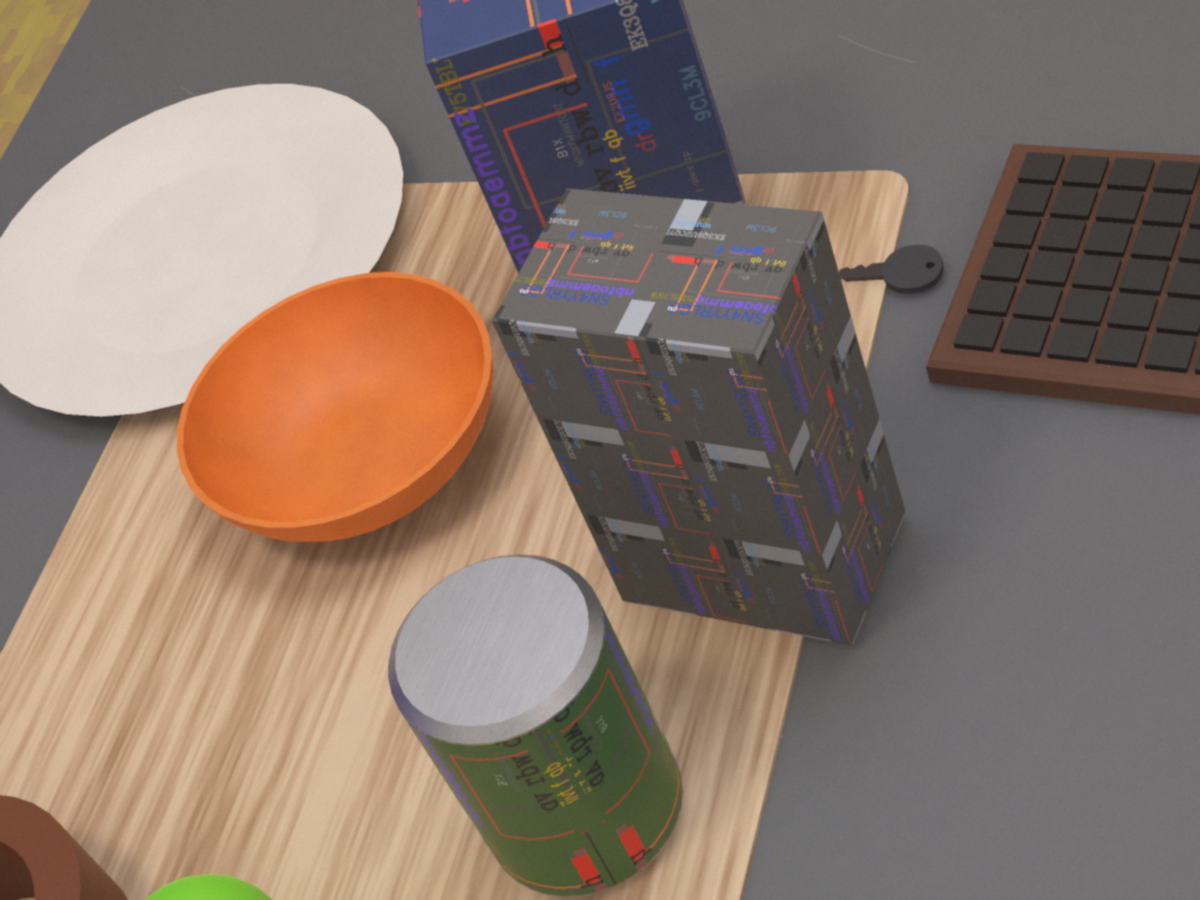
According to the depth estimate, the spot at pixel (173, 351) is 965mm from the camera.
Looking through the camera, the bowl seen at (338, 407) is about 908mm away.
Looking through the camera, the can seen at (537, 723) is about 640mm away.
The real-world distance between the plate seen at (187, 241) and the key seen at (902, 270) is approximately 367mm.
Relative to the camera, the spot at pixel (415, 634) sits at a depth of 672mm.
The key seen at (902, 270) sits 866mm from the camera.
